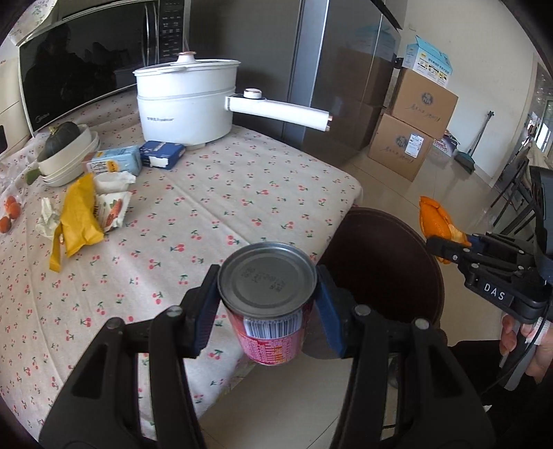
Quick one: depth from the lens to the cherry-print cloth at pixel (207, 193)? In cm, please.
30.7 centimetres
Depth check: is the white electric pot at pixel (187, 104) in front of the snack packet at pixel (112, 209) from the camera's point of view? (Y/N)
N
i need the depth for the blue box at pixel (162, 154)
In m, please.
0.336 metres
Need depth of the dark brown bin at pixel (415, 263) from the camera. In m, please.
0.334 metres
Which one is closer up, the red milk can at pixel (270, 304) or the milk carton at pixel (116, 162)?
The red milk can
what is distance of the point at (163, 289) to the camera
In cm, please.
19.4 centimetres
